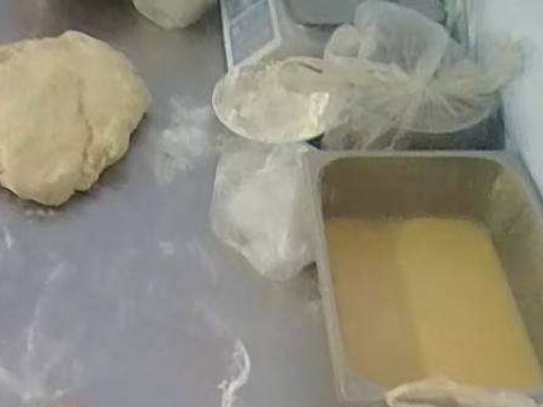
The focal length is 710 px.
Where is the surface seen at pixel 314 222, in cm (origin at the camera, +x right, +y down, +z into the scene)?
(4.9, 2.1, 80.3)

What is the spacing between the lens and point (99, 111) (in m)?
0.958

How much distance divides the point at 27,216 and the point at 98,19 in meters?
0.478

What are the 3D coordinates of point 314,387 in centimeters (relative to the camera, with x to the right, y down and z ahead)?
(4.4, 18.6, 71.5)

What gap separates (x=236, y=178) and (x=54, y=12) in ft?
2.093

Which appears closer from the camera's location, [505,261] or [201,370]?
[201,370]

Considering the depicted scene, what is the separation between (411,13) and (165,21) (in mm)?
437

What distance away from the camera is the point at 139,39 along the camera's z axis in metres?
1.218

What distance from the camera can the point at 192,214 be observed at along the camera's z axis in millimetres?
892

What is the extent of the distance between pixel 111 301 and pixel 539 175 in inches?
22.19

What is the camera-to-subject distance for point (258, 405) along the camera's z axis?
0.724 meters

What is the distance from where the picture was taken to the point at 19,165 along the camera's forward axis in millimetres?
906

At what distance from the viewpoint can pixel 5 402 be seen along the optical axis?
0.721 m

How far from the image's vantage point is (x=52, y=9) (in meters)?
1.307

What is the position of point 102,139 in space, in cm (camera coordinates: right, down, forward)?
(-22.7, -8.7, 95.0)

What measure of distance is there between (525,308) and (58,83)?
68.1 cm

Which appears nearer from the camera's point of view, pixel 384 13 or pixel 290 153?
pixel 290 153

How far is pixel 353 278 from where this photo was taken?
0.830m

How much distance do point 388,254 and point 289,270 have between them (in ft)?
0.385

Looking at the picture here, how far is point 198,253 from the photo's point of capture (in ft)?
2.806

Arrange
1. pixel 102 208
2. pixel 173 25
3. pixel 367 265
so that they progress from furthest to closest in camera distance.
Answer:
pixel 173 25
pixel 102 208
pixel 367 265

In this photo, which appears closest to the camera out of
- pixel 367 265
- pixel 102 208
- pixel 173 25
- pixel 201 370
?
pixel 201 370

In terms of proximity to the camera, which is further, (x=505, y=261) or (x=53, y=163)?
(x=53, y=163)
